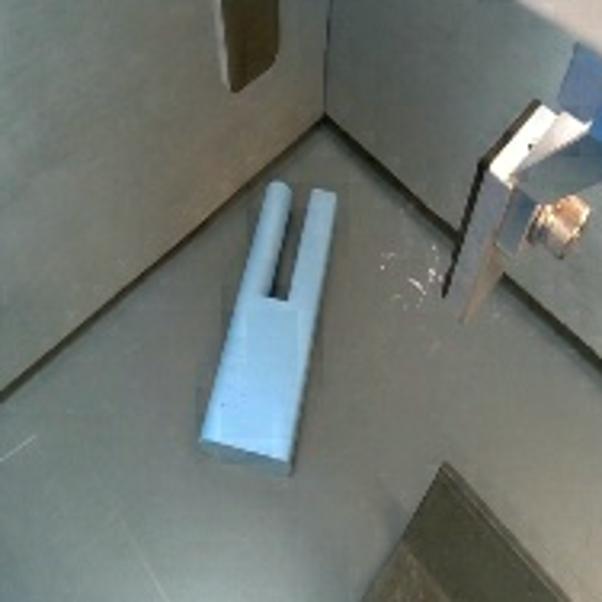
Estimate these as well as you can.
Input: Which one is less deep in the scene, the spot at pixel [456, 363] or the spot at pixel [72, 577]?
Output: the spot at pixel [72, 577]
Input: Depth reading at the spot at pixel [341, 414] in mm?
Output: 303mm
Input: So is the spot at pixel [238, 232] further from the camera than 160mm, would you say?
Output: yes
Input: Depth estimate for the spot at pixel [177, 27], please. (Unit: mm)
Output: 338mm
